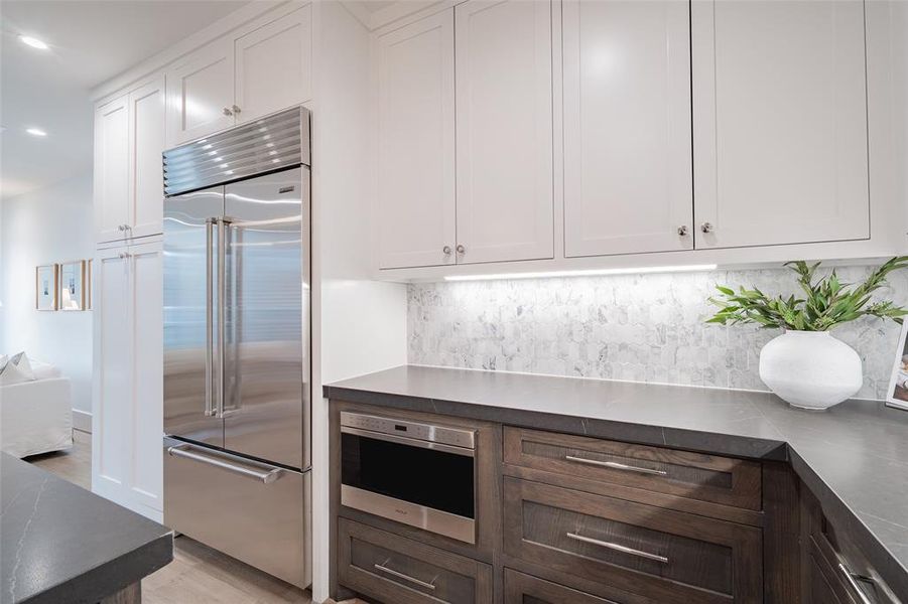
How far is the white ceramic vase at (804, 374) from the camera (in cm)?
134.1
